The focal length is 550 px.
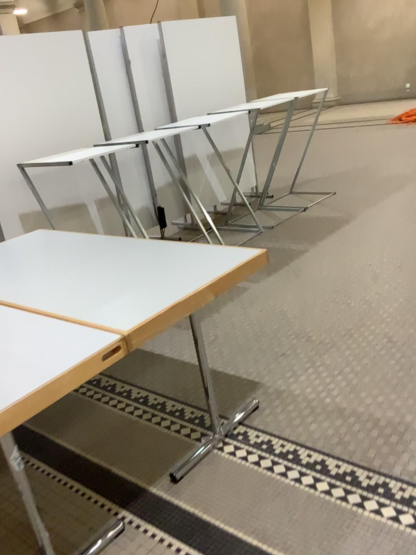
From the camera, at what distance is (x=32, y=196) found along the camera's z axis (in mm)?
4085

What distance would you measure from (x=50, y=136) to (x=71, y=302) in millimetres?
2567

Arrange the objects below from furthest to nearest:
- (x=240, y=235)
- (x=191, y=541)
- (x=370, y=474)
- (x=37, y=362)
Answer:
(x=240, y=235) → (x=370, y=474) → (x=191, y=541) → (x=37, y=362)

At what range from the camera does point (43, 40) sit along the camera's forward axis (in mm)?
4114

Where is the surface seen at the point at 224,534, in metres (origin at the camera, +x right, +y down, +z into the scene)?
(0.06, 0.88, 1.90)

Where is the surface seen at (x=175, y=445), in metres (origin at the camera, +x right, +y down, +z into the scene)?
(-0.14, 0.73, 2.39)

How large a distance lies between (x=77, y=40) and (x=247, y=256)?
2.97m

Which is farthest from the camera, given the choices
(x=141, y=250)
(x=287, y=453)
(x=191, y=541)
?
(x=141, y=250)

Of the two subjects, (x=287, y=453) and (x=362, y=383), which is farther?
(x=362, y=383)

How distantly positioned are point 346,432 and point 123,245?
1334mm

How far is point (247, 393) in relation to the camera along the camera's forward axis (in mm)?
2682

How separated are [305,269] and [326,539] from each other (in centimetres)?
244

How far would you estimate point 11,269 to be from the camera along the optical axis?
2657 mm

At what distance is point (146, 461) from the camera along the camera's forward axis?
7.61ft

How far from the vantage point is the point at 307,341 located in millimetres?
3066

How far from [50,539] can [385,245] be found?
321 centimetres

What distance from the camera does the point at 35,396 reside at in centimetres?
156

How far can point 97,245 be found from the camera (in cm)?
279

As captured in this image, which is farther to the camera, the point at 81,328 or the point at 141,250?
the point at 141,250

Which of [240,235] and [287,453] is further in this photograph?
[240,235]

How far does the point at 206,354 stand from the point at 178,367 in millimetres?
174

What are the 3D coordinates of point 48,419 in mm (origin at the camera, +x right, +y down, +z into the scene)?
(-790, 703, 2720)

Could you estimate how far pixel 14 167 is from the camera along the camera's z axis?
3997mm
